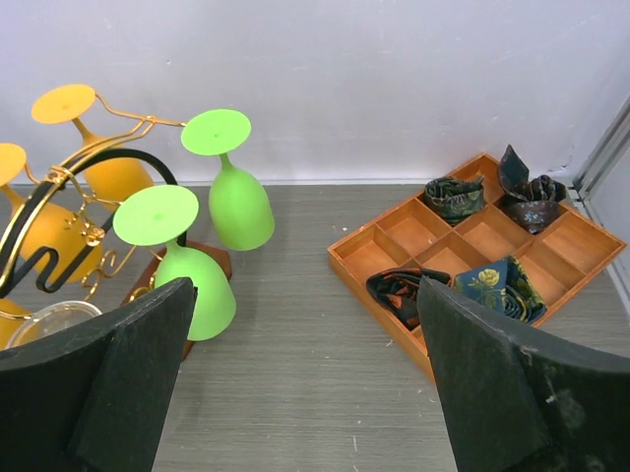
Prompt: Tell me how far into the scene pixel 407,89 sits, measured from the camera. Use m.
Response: Depth: 0.593 meters.

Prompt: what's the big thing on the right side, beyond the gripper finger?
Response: it's an orange wooden tray split into compartments.

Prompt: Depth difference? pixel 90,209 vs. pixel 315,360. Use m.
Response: by 0.201 meters

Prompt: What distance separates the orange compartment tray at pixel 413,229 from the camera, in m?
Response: Looks like 0.641 meters.

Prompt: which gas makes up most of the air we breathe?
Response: nitrogen

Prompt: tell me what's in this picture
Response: a gripper's two dark fingers reach over a grey wood-look surface, with orange and green wine glasses hanging upside down on a metal rack and a divided tray holding some crumpled packets.

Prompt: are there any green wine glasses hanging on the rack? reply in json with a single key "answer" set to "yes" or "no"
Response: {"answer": "yes"}

